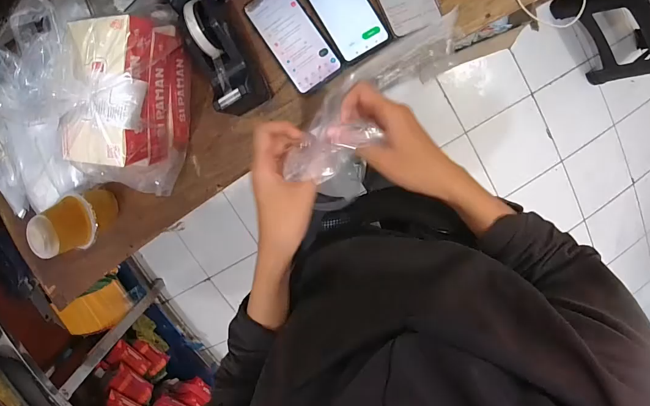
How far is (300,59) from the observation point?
501 mm

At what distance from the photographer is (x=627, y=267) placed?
4.795 ft

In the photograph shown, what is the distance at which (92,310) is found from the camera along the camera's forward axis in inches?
50.70

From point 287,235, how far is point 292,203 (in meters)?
0.032

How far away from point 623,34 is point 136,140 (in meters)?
1.728

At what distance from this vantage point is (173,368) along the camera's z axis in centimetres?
165.3

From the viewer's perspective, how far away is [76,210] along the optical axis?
48.8 cm

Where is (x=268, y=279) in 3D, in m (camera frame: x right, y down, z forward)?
(-0.058, 0.077, 0.368)

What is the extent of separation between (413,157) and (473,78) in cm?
108.9

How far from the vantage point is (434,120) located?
1.265 meters

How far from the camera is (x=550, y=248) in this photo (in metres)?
0.344

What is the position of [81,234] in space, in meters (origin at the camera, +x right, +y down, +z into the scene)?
(-0.384, 0.060, 0.498)

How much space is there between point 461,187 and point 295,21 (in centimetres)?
33.1

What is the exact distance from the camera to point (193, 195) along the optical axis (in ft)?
1.931

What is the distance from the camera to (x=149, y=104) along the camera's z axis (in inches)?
17.08

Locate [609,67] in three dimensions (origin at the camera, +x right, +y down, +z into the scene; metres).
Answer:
(1.018, -0.473, 1.008)

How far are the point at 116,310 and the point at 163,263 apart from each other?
0.350 m
